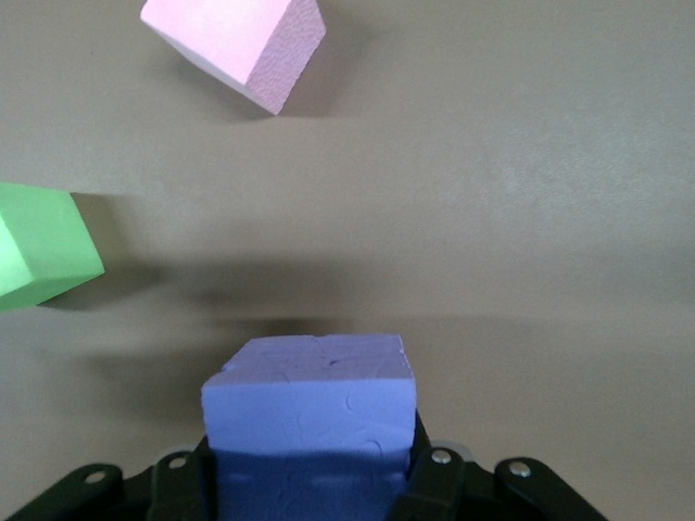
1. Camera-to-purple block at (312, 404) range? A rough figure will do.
Estimated at 11cm.
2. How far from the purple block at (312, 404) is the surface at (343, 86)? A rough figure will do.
About 21cm, straight-line.
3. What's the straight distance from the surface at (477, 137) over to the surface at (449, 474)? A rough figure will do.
Around 20cm.
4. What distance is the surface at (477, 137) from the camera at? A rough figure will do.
25cm or so.
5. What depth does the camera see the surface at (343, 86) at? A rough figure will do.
26cm, roughly.
